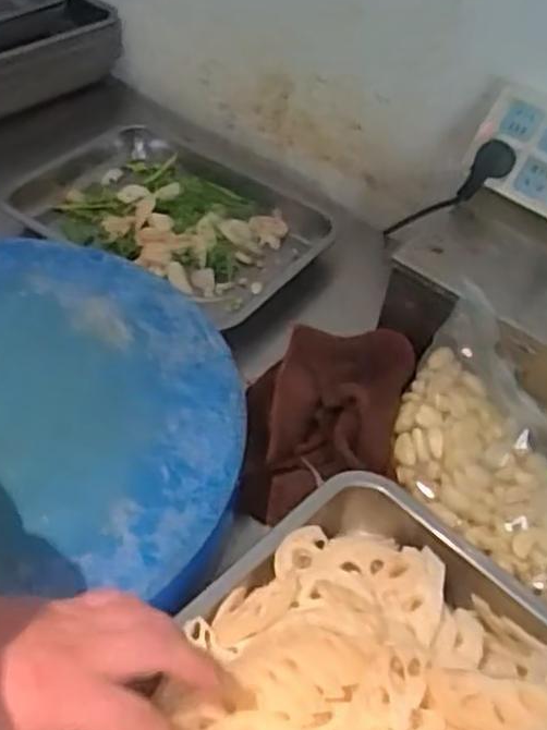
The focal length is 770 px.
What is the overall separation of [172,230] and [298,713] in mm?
557

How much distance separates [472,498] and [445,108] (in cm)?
46.1

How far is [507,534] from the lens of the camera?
0.616 m

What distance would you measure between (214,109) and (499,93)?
0.462 metres

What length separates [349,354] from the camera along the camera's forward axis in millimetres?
725

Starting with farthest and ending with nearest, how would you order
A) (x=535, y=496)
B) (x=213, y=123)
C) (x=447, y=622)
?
(x=213, y=123) > (x=535, y=496) > (x=447, y=622)

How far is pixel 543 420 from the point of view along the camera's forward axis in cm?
57.7

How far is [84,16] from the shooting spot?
1068mm

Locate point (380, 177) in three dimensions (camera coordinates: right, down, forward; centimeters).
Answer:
(13.4, -23.6, 95.4)

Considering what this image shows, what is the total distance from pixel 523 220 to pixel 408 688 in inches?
18.31

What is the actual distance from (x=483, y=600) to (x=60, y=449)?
1.101 feet

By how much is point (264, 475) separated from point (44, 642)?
291 millimetres

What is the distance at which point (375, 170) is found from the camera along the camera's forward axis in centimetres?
95.6

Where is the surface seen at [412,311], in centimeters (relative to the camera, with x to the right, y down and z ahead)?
(12.9, -5.2, 72.6)

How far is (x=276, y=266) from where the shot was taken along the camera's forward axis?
2.910 feet

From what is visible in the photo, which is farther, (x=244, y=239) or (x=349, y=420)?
(x=244, y=239)

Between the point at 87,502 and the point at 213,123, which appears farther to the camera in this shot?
the point at 213,123

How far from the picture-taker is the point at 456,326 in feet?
2.155

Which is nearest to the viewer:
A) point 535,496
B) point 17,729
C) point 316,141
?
point 17,729

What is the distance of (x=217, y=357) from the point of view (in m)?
0.666

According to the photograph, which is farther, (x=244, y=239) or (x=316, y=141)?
(x=316, y=141)

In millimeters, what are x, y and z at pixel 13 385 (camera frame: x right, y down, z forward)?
(-222, 17, 647)

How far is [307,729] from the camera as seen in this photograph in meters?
0.469
